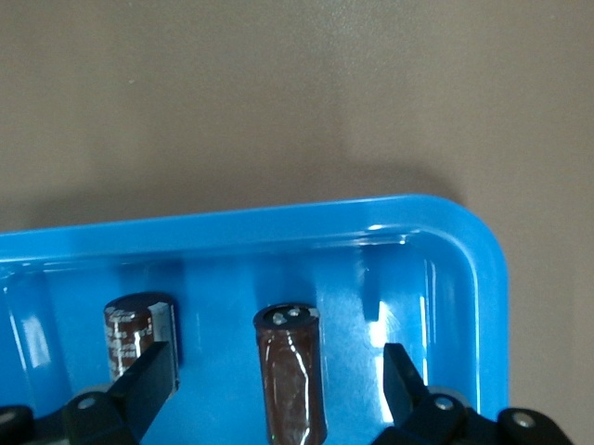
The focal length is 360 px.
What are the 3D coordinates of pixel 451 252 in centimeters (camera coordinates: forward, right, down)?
(14.1, 6.0, 1.0)

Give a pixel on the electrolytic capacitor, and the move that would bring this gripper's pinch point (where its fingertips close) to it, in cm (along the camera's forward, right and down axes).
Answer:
(294, 375), offset (-1.6, 0.8, -0.1)

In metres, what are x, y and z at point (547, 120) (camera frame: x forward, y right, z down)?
(0.152, 0.105, -0.045)

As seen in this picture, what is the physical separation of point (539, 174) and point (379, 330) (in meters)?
0.10

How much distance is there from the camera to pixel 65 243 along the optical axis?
14.8 centimetres

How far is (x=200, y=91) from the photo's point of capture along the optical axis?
16.3 centimetres

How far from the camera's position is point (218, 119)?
0.539ft

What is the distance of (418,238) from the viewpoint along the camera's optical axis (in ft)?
0.49

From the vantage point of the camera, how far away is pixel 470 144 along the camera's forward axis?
157mm

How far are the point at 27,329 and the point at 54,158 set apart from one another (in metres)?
0.09

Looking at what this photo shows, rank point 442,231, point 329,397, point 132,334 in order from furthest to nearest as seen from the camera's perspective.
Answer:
point 329,397 → point 132,334 → point 442,231

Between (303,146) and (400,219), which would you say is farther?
(303,146)

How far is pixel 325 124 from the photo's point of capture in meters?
0.16

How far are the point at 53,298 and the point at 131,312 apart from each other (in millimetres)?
65

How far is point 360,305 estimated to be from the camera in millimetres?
172

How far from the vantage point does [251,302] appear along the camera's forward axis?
17.7 centimetres

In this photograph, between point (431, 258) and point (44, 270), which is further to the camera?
point (44, 270)

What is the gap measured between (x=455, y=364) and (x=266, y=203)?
11.0 cm
